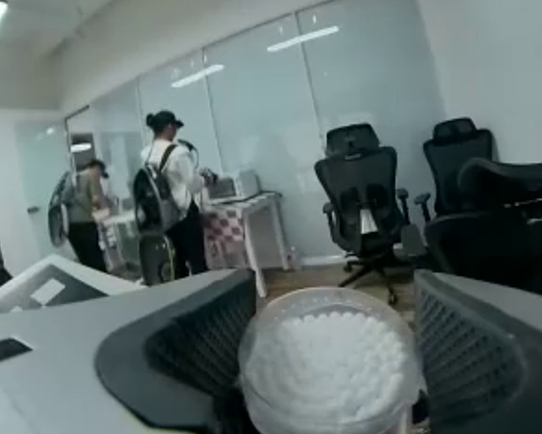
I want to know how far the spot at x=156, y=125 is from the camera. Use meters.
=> 2.119 meters
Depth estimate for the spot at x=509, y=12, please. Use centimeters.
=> 78.2 centimeters
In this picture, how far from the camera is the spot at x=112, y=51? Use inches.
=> 133.0 inches
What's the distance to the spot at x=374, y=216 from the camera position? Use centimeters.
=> 181.3 centimeters
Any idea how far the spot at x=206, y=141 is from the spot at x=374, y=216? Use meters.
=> 2.077 meters
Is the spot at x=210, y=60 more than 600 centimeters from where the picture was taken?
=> No
